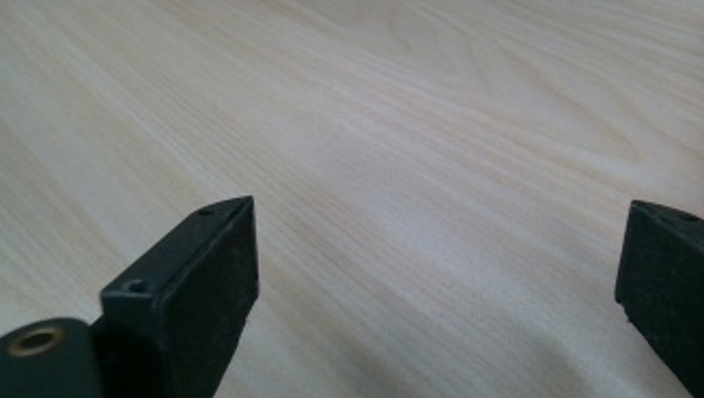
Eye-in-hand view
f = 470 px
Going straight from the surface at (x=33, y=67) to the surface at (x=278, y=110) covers 0.117 m.
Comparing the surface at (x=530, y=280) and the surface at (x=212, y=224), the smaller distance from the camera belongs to the surface at (x=212, y=224).
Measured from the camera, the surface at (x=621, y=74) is 0.169 m away.
